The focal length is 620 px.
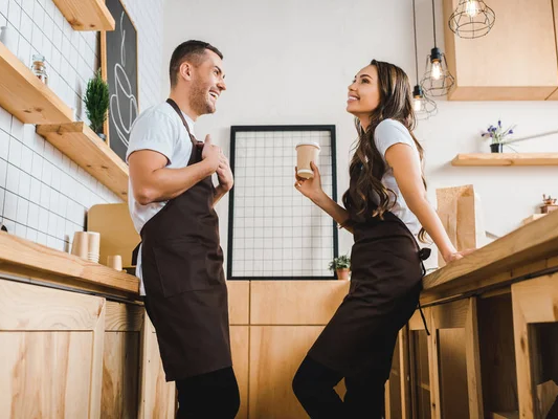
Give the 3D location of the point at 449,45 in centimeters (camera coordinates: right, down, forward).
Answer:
(118, -114, 427)

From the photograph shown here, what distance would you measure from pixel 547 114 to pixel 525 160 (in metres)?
0.44

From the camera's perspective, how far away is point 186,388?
5.17 ft

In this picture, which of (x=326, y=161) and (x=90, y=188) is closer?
(x=90, y=188)

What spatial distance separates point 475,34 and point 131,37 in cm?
228

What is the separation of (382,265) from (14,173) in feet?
4.70

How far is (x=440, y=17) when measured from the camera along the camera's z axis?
4415 millimetres

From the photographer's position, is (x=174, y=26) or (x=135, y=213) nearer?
(x=135, y=213)

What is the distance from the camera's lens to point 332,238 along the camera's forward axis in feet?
13.6

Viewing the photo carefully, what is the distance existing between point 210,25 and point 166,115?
301cm

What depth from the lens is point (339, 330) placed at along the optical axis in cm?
165

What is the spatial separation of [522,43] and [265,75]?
1.77 metres

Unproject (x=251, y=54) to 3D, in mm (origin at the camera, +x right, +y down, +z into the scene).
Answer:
(-196, -1112, 4434)

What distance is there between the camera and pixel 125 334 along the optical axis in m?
1.87

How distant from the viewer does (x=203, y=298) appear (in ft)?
5.19

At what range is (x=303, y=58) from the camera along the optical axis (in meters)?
4.43

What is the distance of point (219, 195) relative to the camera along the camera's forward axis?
1.91 metres

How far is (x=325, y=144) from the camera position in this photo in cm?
429

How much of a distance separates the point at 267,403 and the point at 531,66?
2766 millimetres

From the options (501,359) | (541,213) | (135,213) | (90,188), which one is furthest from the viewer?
(541,213)

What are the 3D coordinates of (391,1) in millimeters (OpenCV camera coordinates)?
(814, -1510, 4471)

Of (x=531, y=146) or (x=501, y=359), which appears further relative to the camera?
(x=531, y=146)

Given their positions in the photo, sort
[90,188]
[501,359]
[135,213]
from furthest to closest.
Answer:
[90,188] → [135,213] → [501,359]
